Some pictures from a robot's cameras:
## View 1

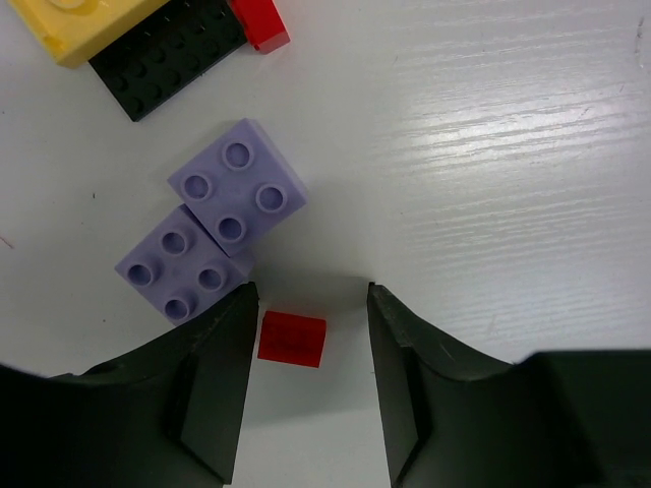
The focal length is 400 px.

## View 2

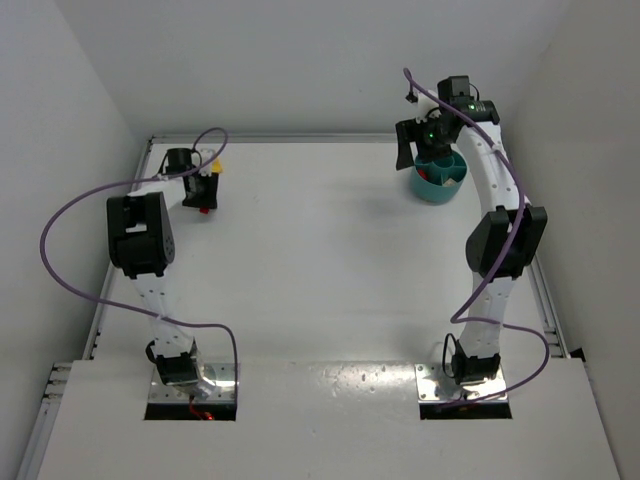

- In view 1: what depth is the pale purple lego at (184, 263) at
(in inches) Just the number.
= 5.1
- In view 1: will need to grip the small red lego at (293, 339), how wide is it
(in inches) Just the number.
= 0.9
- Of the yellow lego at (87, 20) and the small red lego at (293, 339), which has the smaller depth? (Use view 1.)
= yellow lego
